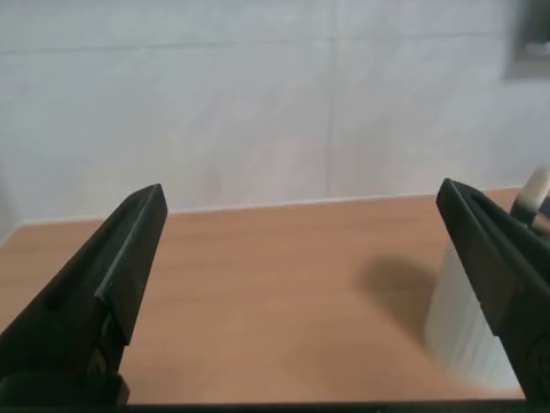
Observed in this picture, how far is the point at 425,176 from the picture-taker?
101.5cm

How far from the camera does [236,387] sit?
51.7 centimetres

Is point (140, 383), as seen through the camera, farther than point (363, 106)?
No

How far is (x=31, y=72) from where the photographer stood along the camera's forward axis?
0.801m

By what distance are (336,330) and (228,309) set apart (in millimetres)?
186

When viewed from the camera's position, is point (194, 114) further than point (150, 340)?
Yes

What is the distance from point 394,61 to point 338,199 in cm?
36.1

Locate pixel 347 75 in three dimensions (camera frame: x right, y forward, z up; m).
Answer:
(0.167, 0.863, 0.301)

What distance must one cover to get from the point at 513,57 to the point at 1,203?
1.244 m

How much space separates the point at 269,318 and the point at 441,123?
66.7 cm

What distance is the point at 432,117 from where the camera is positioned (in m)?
0.936

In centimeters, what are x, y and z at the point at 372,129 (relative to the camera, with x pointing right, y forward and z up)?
(24.4, 93.5, 19.2)

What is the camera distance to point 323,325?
2.010ft

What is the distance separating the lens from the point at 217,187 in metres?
0.969

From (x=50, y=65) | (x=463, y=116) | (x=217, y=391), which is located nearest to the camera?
(x=217, y=391)

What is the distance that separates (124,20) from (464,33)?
0.744m

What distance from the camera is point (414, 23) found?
825mm

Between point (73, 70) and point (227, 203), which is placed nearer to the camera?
point (73, 70)

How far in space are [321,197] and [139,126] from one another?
49.1 centimetres

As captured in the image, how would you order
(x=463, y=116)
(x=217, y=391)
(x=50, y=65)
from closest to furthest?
1. (x=217, y=391)
2. (x=50, y=65)
3. (x=463, y=116)

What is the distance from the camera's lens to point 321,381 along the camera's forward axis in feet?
1.713

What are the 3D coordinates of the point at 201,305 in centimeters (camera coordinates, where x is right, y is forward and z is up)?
(-12.9, 65.5, -17.4)

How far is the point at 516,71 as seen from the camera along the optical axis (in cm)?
90.4
